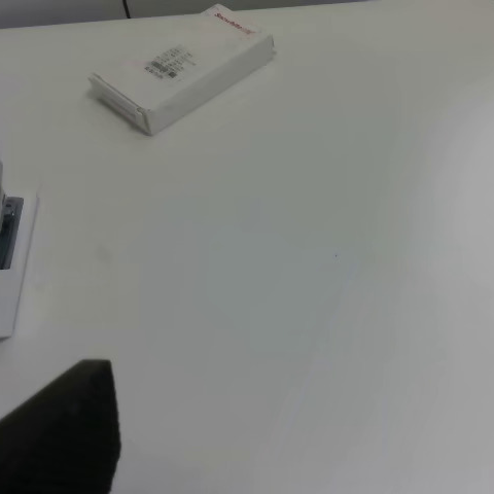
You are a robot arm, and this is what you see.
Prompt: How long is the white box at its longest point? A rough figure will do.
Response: 15 centimetres

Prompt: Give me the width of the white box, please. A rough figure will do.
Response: 7 centimetres

